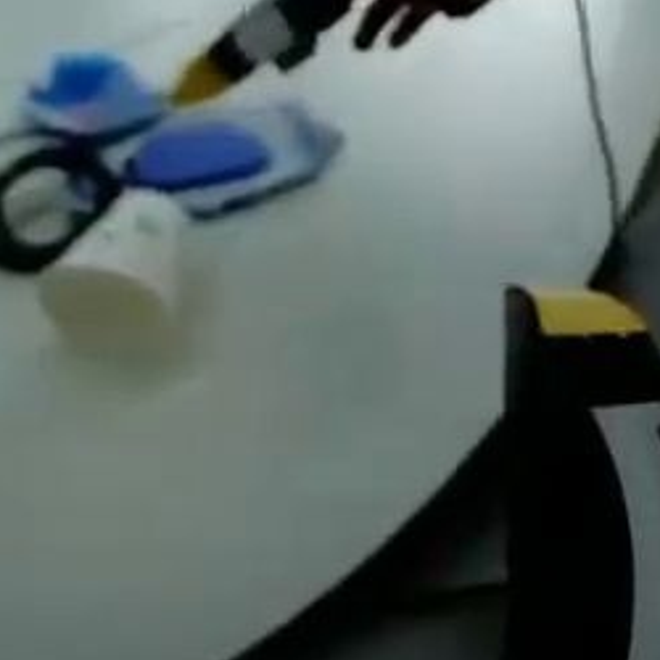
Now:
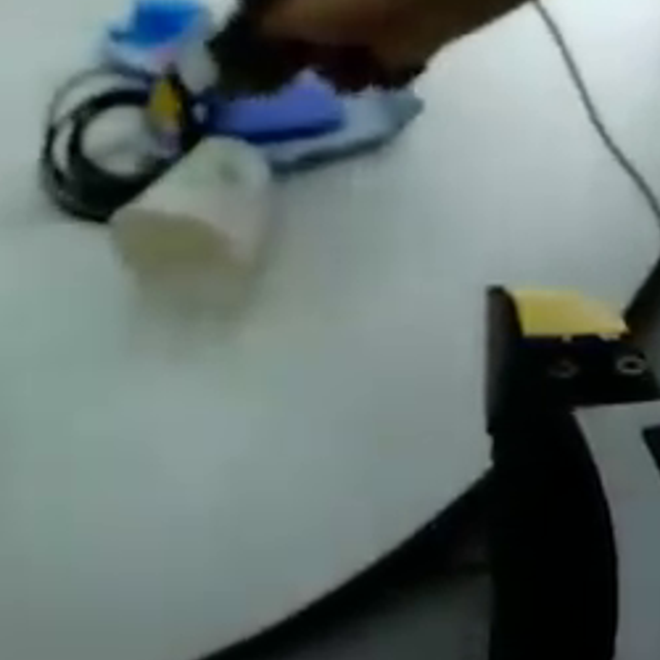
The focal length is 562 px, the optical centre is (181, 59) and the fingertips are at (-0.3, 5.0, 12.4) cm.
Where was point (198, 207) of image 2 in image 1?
[121, 262]
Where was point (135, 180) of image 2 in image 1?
[56, 243]
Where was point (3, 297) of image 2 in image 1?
out of view
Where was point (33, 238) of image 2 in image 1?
out of view
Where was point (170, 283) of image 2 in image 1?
[100, 340]
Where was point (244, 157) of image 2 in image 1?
[162, 209]
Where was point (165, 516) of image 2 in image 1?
[119, 560]
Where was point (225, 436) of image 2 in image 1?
[170, 481]
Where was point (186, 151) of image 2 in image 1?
[105, 207]
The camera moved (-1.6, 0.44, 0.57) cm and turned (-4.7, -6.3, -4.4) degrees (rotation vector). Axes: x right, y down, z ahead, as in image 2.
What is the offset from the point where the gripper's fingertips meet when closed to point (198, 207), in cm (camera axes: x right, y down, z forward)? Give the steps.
Match in image 1: (121, 262)
Lens distortion: too large to triangulate
Estimated depth ~ 26.6 cm
Right of the camera ~ 0.8 cm
Down from the camera ~ 7.2 cm
From the fingertips = (right, down, depth) - fingertips = (0.8, 7.2, 26.6) - (-0.3, 5.0, 12.4) = (1.1, 2.2, 14.2) cm
Between the fingers? no
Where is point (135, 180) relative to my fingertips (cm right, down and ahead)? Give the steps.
Match in image 1: (56, 243)
Lens distortion: too large to triangulate
Estimated depth ~ 36.0 cm
Right of the camera ~ -3.0 cm
Down from the camera ~ 7.9 cm
From the fingertips = (right, down, depth) - fingertips = (-3.0, 7.9, 36.0) - (-0.3, 5.0, 12.4) = (-2.7, 2.9, 23.6) cm
Between the fingers? no
